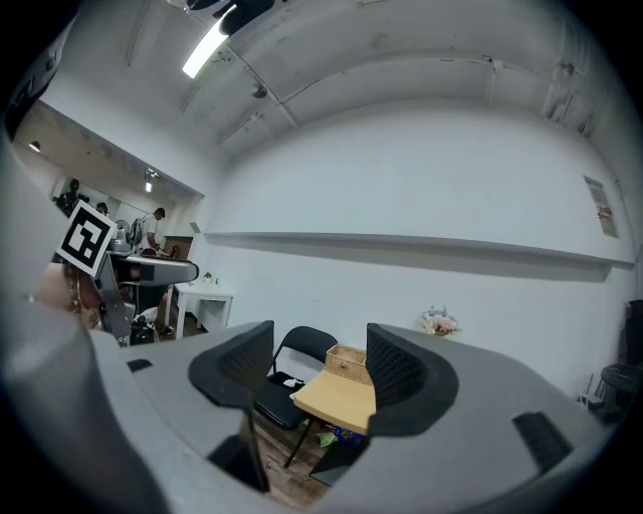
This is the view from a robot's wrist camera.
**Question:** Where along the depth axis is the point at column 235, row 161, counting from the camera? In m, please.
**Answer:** Maybe 2.449 m.

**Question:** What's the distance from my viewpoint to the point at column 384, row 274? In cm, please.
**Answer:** Close to 95.1 cm.

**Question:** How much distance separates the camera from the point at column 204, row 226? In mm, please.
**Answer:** That's 2235 mm.

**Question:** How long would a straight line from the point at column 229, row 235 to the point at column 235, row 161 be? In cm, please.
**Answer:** Straight line: 171.2 cm.

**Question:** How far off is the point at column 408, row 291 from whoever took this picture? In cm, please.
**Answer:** I'd say 85.3 cm.

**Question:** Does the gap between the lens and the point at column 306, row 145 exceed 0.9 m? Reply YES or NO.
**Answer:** YES

